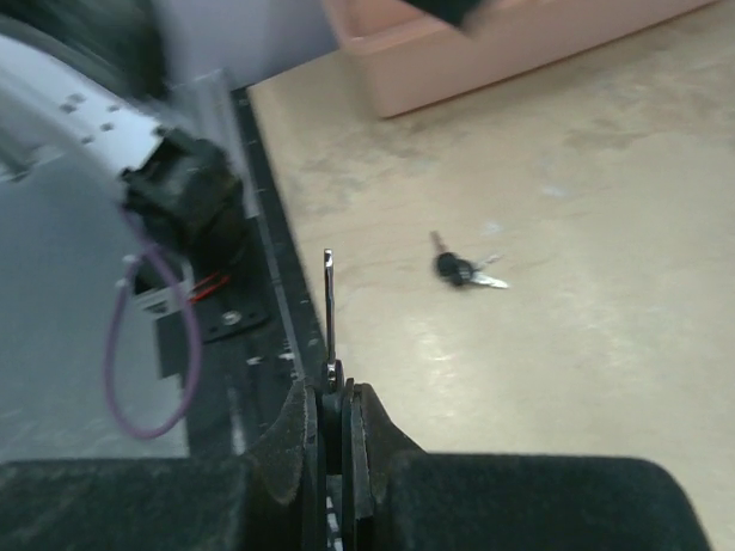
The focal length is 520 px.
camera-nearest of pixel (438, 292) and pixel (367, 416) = pixel (367, 416)
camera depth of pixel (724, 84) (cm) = 52.0
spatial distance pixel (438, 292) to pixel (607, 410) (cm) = 16.5
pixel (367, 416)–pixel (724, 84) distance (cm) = 58.4
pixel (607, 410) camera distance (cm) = 39.6
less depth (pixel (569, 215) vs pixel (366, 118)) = pixel (569, 215)
